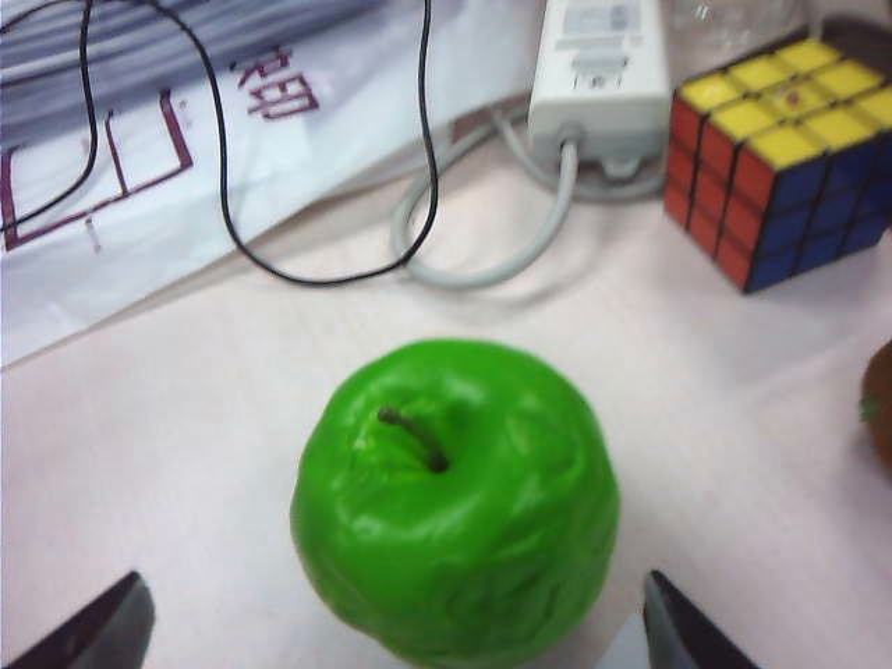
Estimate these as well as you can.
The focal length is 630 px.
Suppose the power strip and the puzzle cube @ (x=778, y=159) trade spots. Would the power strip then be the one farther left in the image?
No
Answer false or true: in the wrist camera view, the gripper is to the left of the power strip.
True
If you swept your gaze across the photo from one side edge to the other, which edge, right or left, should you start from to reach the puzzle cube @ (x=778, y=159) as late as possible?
Left
